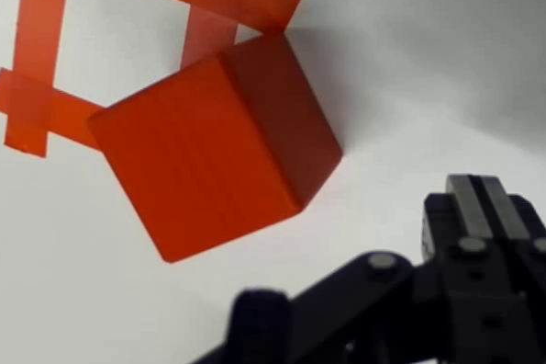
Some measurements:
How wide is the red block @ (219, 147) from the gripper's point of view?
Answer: It's about 66 mm across.
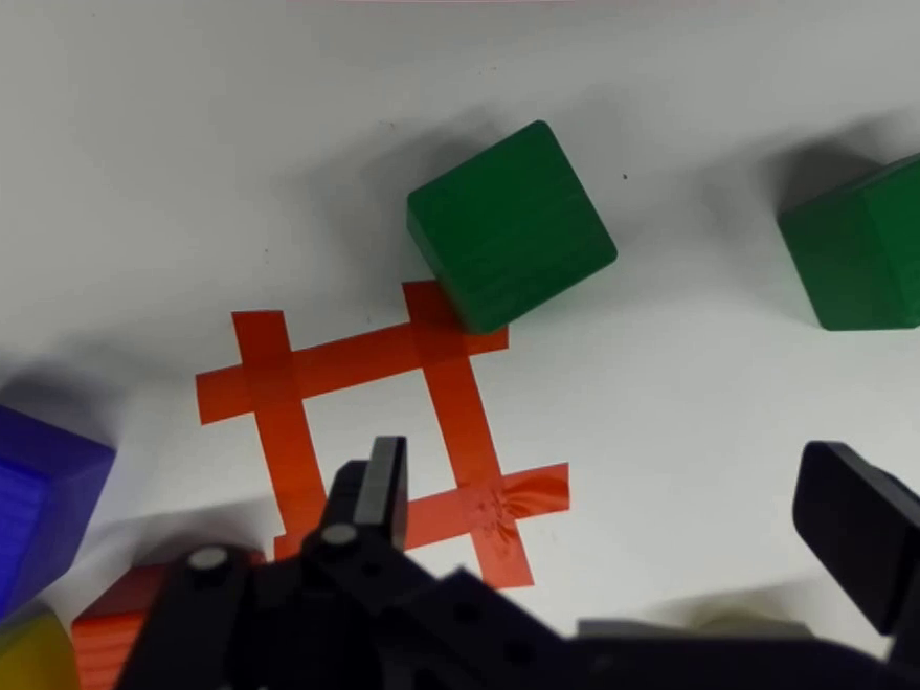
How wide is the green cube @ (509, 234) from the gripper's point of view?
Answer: It's about 53 mm across.
